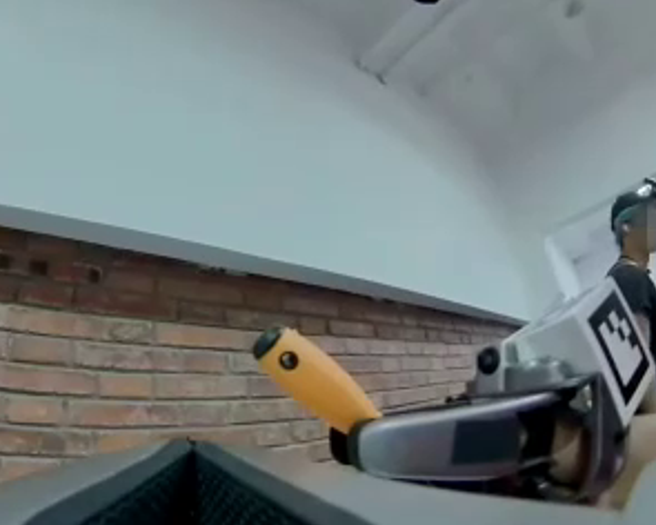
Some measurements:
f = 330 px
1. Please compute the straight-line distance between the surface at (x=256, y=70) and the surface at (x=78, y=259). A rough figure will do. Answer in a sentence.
Between the surface at (x=256, y=70) and the surface at (x=78, y=259), the distance is 95 cm.
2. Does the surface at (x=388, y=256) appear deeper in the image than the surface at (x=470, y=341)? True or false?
false
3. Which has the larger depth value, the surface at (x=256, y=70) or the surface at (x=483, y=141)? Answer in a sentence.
Depth comparison of the surface at (x=256, y=70) and the surface at (x=483, y=141): the farther is the surface at (x=483, y=141).
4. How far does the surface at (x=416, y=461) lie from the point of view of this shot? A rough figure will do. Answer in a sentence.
From the viewpoint of this photo, the surface at (x=416, y=461) is 14 cm away.
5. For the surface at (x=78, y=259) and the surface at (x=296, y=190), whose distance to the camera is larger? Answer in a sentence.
Comparing the surface at (x=296, y=190) and the surface at (x=78, y=259), the more distant object is the surface at (x=296, y=190).
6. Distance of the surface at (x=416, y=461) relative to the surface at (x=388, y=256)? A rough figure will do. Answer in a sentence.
The surface at (x=388, y=256) and the surface at (x=416, y=461) are 109 cm apart.
